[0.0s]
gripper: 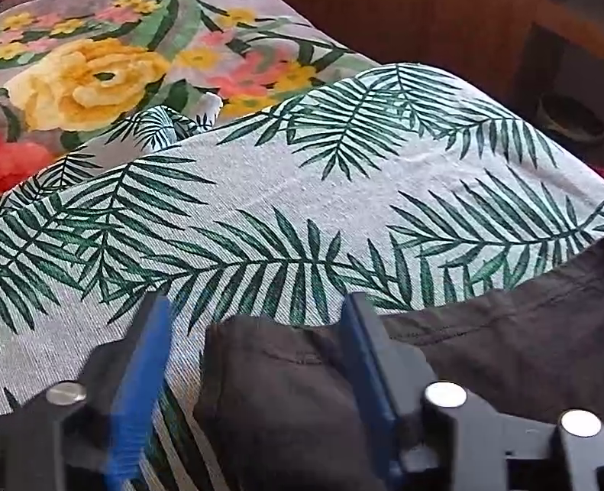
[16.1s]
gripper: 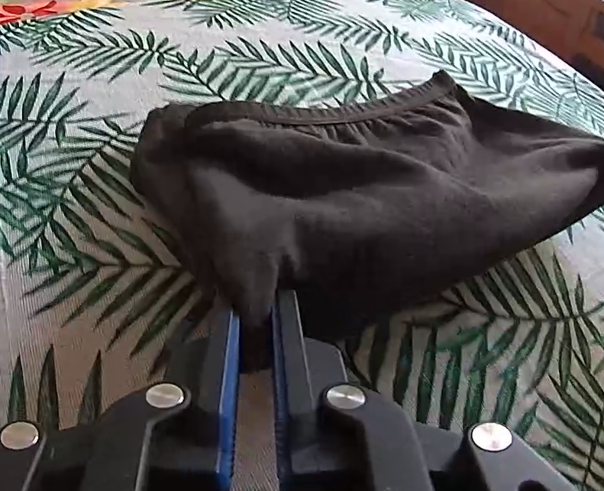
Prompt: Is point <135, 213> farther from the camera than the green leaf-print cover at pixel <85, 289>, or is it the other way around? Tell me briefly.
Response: The more distant is point <135, 213>.

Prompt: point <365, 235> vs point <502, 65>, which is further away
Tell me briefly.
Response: Point <502, 65>, I'd say.

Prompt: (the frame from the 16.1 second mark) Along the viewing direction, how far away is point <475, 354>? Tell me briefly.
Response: It's 0.170 m away.

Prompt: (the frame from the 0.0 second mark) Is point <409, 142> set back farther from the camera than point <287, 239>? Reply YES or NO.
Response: YES

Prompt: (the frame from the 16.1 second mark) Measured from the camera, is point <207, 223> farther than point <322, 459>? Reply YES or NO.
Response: YES

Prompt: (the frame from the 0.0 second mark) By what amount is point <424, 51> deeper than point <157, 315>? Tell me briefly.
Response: by 1.180 m

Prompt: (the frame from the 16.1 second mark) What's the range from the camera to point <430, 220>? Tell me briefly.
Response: 0.157 m from the camera.

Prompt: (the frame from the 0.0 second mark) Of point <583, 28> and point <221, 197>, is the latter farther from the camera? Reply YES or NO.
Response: NO

